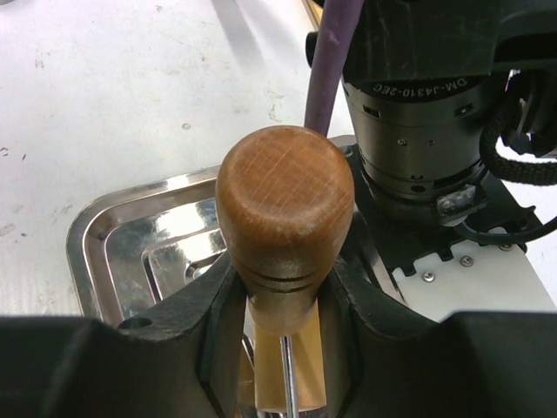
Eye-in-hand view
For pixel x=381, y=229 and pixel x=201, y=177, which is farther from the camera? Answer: pixel x=201, y=177
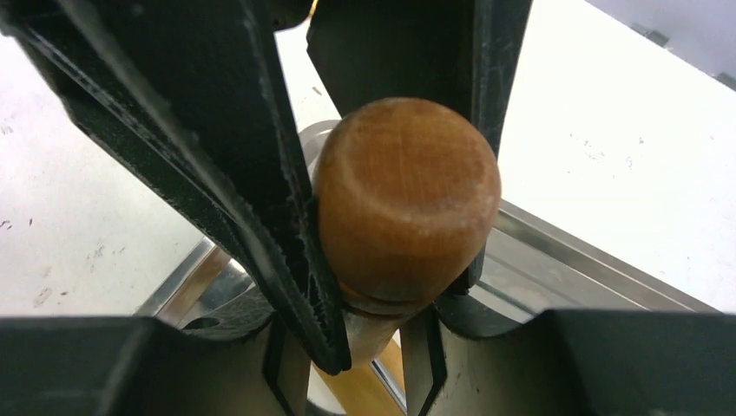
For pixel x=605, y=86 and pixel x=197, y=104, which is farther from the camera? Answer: pixel x=605, y=86
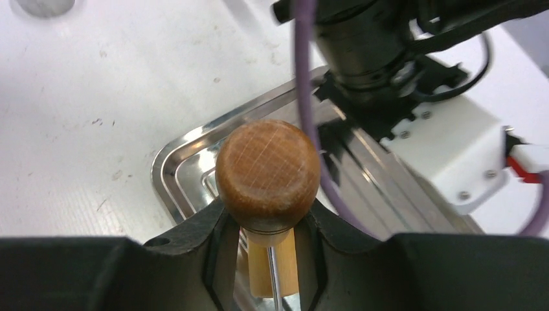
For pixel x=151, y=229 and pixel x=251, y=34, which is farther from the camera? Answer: pixel x=251, y=34
